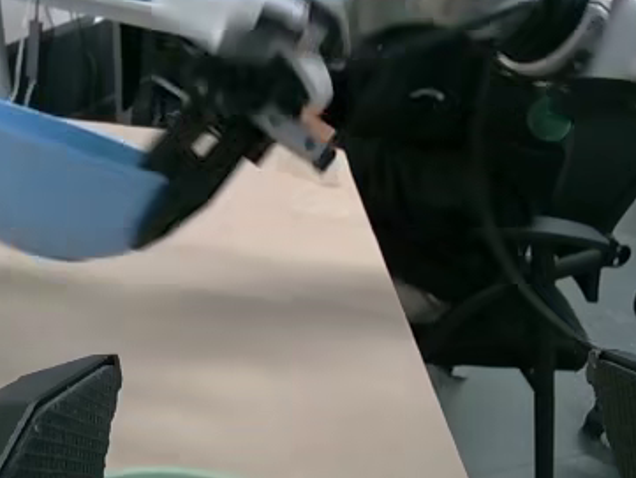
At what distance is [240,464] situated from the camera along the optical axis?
0.31m

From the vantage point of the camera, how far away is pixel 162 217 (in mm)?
351

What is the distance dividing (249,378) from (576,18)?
0.887ft

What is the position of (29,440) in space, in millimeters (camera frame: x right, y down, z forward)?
(-30, 21, 69)

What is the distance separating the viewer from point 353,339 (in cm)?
41.4

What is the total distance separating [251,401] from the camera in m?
0.35

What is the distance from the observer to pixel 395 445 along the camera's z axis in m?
0.34

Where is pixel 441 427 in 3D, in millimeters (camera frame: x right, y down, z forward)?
(63, 97, 351)

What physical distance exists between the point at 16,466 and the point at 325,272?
1.389ft

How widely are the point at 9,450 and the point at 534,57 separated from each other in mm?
408

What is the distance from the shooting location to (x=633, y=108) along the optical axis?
0.45 metres

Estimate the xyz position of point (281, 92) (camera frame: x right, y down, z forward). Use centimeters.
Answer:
(-1.7, -6.5, 32.2)

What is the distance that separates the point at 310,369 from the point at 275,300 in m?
0.07

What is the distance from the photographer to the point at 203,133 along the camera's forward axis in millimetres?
337

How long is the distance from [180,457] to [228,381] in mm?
60

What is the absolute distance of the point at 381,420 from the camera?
0.35 m

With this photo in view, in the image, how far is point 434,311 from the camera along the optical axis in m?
0.94
